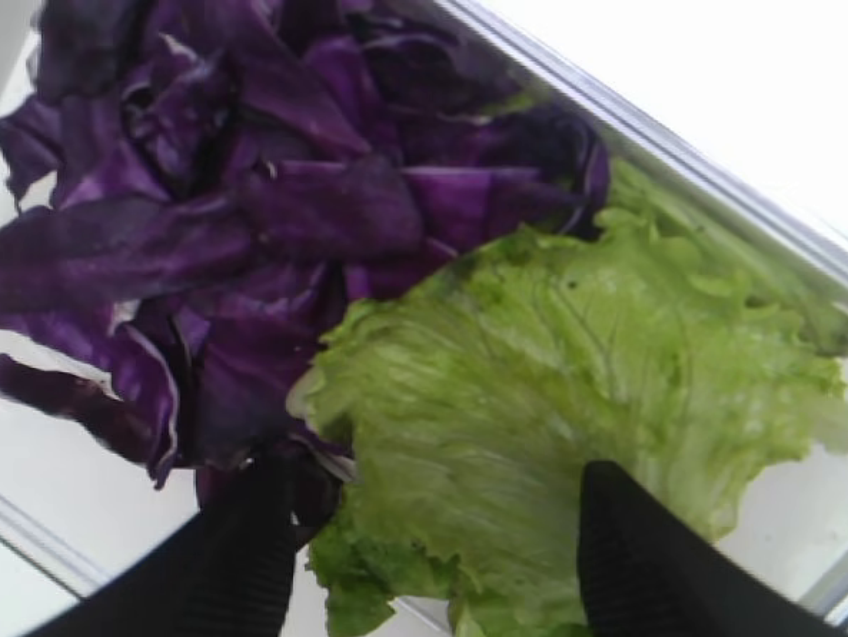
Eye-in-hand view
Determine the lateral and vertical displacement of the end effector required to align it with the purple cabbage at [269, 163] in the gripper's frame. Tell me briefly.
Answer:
Move 0.033 meters left and 0.046 meters up.
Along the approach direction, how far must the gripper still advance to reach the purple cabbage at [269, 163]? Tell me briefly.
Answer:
0.037 meters in the pointing direction.
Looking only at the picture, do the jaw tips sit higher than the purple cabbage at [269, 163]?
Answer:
No.
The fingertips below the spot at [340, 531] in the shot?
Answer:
No.
